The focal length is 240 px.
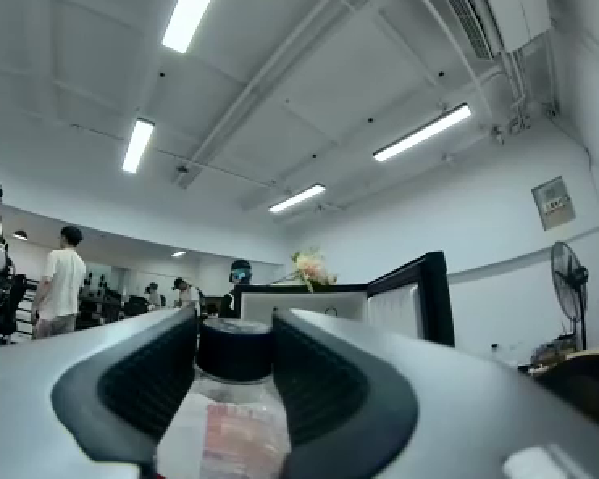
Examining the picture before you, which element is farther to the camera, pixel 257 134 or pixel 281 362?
pixel 257 134

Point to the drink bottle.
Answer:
(222, 455)

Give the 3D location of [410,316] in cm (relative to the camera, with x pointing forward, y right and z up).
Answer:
(39.2, 17.7, -12.4)

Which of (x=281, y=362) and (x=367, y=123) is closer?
(x=281, y=362)

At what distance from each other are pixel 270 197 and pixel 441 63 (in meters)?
3.85

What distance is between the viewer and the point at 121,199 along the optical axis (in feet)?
11.86

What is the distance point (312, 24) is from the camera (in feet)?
5.87

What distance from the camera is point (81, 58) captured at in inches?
64.13

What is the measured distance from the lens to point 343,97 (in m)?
2.77

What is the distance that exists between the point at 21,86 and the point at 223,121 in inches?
128.80

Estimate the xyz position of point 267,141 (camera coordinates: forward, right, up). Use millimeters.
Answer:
(3462, -450, 1481)

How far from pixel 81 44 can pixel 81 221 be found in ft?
9.66

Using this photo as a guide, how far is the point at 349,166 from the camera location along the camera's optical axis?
13.621 ft

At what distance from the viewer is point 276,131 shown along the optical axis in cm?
327.5

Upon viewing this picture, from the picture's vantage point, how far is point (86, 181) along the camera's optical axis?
3.15 meters

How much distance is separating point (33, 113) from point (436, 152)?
655.7 centimetres

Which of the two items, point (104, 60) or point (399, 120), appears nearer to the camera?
point (104, 60)

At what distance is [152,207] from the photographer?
4029mm
